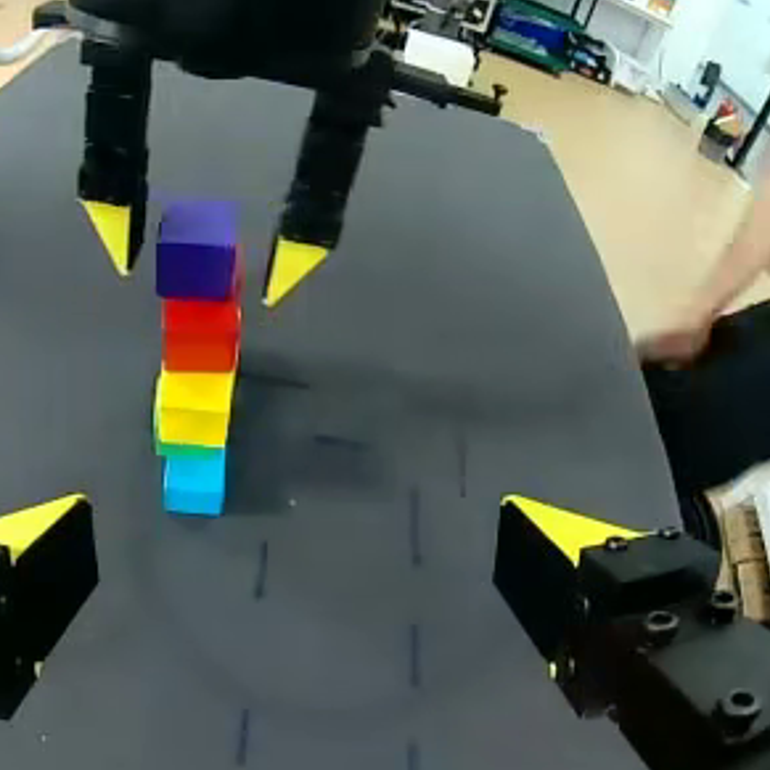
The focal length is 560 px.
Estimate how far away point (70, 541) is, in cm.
9.2
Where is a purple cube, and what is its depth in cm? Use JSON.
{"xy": [202, 228], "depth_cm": 21.1}
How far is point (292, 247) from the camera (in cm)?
20.8
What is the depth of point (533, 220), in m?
0.54
